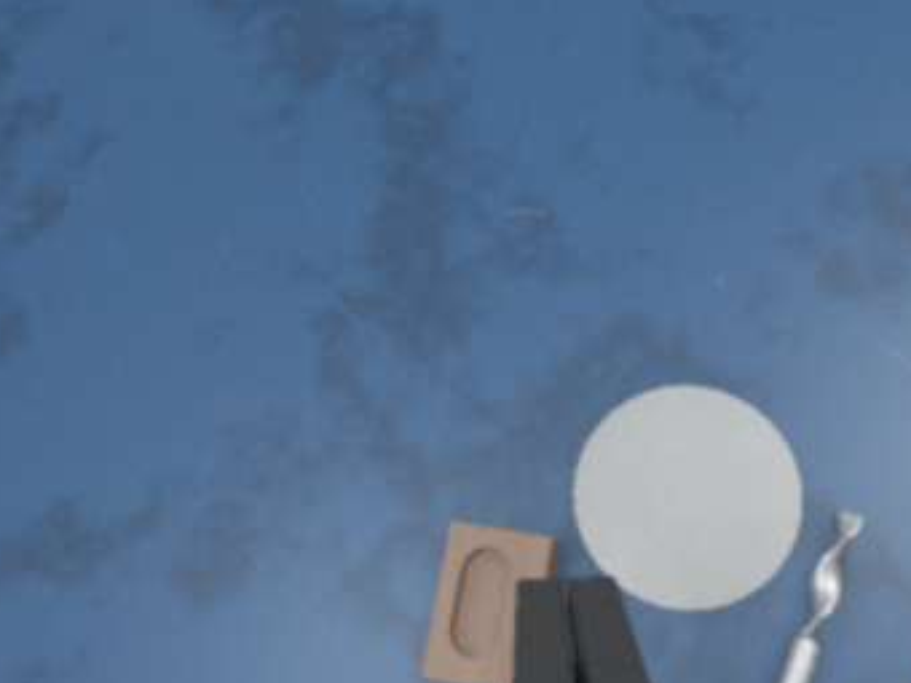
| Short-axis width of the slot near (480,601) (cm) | 2 centimeters |
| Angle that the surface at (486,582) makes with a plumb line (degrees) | 90 deg |
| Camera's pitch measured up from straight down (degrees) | 26 deg |
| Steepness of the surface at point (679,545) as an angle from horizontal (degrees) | 0 deg |
